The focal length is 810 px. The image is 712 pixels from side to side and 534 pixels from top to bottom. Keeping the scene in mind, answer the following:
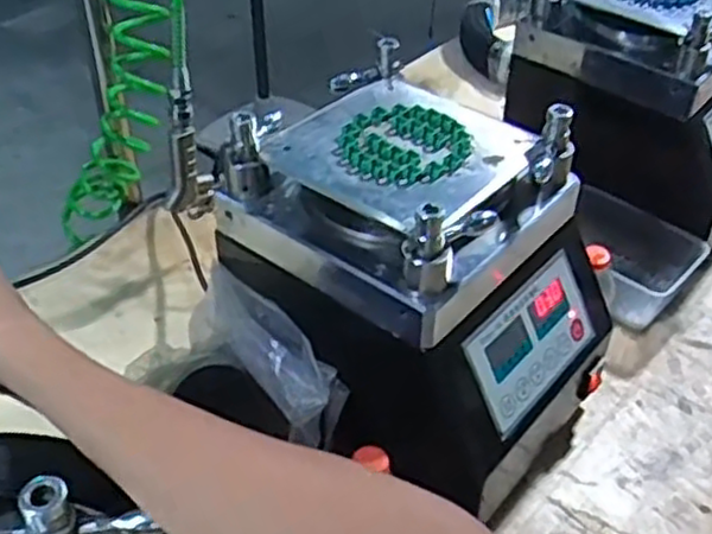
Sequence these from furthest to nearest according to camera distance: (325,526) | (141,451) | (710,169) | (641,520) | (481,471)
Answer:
(710,169) → (641,520) → (481,471) → (141,451) → (325,526)

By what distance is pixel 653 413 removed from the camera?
2.574 ft

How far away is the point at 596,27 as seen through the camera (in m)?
0.898

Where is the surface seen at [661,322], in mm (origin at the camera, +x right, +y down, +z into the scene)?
(340, 61, 884)

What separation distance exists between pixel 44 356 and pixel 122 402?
0.045 meters

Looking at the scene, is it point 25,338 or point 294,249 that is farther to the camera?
point 294,249

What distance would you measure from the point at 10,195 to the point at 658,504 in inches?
83.43

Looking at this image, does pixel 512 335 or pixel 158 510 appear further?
pixel 512 335

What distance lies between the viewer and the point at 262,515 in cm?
36.4

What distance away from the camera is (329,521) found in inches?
13.85

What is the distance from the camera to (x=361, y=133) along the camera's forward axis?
0.646 meters

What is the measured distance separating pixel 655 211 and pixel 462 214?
0.415 m

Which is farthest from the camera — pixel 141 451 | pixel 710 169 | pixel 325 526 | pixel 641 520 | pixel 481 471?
pixel 710 169

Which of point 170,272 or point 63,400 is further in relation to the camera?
point 170,272

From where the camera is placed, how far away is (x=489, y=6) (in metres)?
1.335

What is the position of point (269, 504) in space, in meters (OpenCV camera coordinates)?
(-0.037, 0.105, 0.365)

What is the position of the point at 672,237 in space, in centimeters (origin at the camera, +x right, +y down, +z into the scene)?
(35.7, -3.3, 89.6)

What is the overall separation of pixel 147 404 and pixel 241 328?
25.3 centimetres

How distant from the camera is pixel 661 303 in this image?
0.851 m

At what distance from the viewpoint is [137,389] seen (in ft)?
1.312

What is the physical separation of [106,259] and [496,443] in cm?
53.5

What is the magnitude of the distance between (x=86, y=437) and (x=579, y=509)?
464 millimetres

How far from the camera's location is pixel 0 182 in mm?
2444
